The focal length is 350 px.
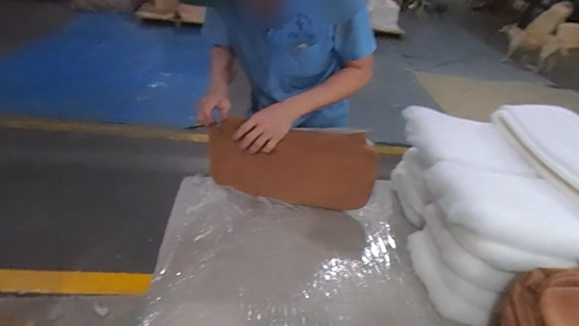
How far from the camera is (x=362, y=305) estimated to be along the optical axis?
77.4cm

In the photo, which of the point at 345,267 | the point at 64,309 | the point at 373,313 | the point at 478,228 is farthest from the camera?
the point at 64,309

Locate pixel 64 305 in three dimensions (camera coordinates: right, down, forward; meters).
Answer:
(-0.950, 0.598, 1.469)

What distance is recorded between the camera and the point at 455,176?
689mm

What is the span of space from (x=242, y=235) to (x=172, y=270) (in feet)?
0.600

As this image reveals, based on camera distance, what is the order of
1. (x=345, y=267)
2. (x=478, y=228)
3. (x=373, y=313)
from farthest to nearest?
(x=345, y=267) → (x=373, y=313) → (x=478, y=228)

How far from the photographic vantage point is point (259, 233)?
2.939 feet

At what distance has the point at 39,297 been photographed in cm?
146.5

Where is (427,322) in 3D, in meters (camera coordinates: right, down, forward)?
(0.297, 0.344, 0.753)

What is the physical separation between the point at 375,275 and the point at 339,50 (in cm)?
57.5

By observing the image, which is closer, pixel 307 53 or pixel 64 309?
pixel 307 53

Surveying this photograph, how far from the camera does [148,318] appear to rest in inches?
26.94

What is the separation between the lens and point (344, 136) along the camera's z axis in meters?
0.866

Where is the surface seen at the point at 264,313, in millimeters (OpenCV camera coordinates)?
(-52, 310, 720)

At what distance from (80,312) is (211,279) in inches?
40.78

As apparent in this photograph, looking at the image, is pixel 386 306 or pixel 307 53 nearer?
pixel 386 306

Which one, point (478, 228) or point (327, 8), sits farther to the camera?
point (327, 8)

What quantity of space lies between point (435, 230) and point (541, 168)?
294mm

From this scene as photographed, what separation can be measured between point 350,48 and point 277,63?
23.0 cm

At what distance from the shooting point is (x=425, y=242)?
84.1 centimetres

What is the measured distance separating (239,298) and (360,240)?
0.351 meters

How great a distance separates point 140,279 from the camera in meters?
1.545

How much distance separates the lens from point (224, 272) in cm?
78.0
